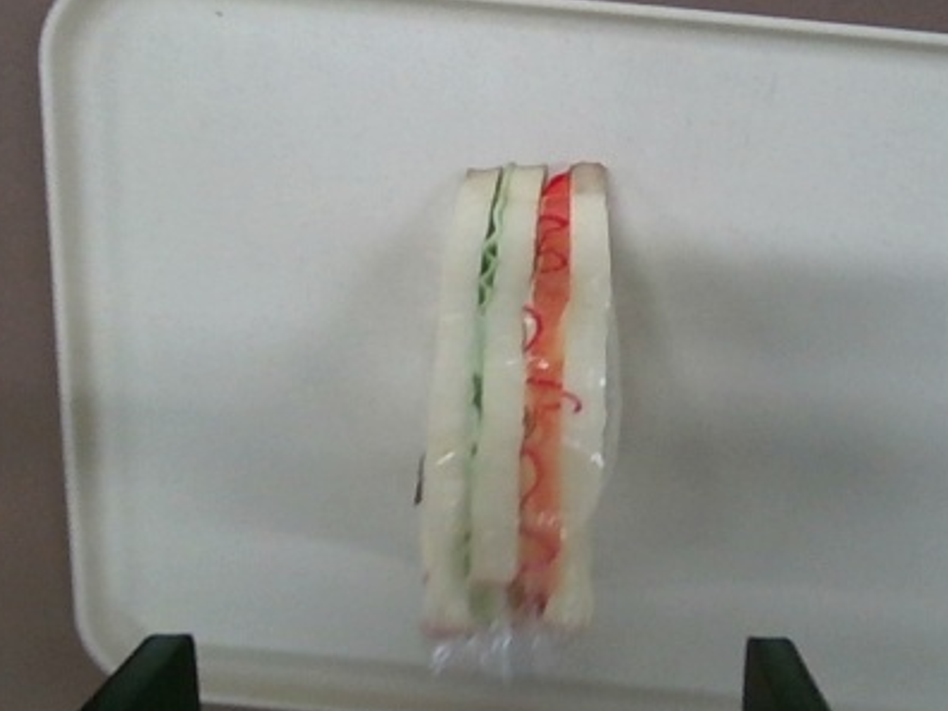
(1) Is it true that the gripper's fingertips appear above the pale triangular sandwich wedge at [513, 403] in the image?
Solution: No.
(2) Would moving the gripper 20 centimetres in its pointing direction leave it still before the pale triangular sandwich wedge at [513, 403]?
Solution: No.
